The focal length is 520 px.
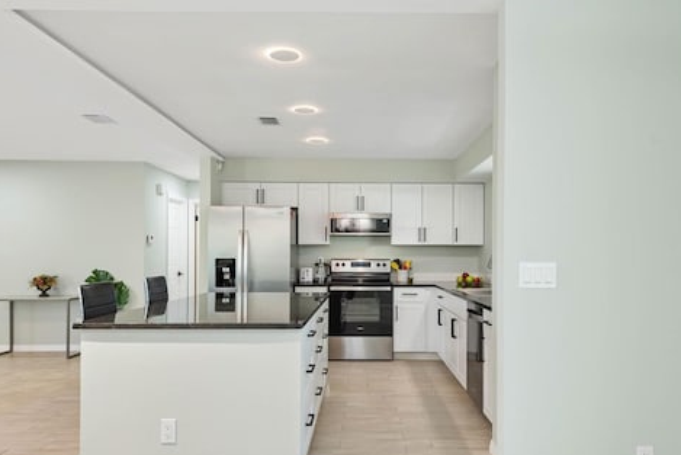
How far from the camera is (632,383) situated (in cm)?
220

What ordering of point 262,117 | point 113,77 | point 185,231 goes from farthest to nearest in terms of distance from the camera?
point 185,231, point 262,117, point 113,77

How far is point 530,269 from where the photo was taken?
7.35 ft

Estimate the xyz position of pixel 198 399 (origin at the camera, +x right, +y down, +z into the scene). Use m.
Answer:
(-0.70, 0.85, 2.59)

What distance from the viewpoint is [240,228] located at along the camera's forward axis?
5821 millimetres

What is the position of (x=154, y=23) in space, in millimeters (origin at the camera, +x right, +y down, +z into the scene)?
(-953, -1043, 2800)

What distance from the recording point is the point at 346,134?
517 centimetres

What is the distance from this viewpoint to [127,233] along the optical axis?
265 inches

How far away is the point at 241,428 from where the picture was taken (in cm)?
258

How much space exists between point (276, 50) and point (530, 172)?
1.68 meters

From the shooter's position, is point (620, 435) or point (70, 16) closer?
point (620, 435)

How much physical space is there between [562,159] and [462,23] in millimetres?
944

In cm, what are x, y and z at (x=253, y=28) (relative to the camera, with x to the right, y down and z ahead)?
(-45, -105, 284)

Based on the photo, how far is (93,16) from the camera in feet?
8.99

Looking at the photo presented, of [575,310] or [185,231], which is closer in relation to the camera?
[575,310]

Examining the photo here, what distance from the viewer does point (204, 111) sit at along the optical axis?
4.42 m

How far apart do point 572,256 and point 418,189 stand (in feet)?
13.9

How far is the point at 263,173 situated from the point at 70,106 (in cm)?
249

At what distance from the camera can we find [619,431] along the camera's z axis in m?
2.19

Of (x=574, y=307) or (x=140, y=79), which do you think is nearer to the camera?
(x=574, y=307)

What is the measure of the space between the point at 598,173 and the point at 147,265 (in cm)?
584

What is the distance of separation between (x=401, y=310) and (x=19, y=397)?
150 inches

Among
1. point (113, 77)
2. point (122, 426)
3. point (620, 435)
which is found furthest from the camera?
point (113, 77)
